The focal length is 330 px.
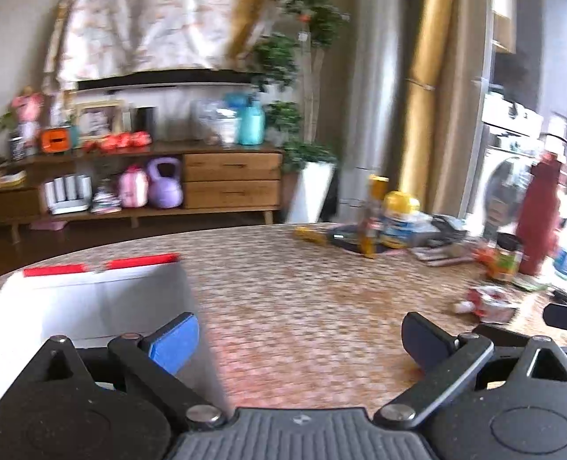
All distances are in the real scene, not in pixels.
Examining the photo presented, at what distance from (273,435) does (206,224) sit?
1784 mm

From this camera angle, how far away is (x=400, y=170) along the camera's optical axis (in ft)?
5.464

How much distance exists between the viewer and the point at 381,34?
1463mm

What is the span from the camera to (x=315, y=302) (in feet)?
1.544

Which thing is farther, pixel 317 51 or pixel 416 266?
pixel 317 51

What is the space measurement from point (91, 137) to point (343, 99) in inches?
56.75

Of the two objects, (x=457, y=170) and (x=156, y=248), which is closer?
(x=156, y=248)

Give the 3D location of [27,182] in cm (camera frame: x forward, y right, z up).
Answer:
(144.2, -144.2, 27.3)

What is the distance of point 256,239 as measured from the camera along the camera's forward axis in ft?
2.127

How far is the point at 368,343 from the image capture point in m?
0.389

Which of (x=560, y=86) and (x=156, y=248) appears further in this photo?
(x=560, y=86)

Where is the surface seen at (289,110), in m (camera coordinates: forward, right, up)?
(1.726, 0.027, 0.650)

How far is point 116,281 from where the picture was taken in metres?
0.336

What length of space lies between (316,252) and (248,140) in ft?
4.015

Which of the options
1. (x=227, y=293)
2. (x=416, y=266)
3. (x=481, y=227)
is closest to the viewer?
(x=227, y=293)

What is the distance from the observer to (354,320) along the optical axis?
434 millimetres

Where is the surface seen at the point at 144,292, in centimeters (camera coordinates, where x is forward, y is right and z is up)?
(35.4, -16.0, -7.1)

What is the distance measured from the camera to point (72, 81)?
1.400 metres

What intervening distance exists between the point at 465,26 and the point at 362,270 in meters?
1.527

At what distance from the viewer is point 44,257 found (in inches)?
54.16

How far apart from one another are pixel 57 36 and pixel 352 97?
1.706 metres

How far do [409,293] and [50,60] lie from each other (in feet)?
6.410

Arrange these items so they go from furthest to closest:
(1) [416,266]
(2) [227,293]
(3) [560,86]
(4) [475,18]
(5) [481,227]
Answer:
(3) [560,86] → (4) [475,18] → (5) [481,227] → (1) [416,266] → (2) [227,293]
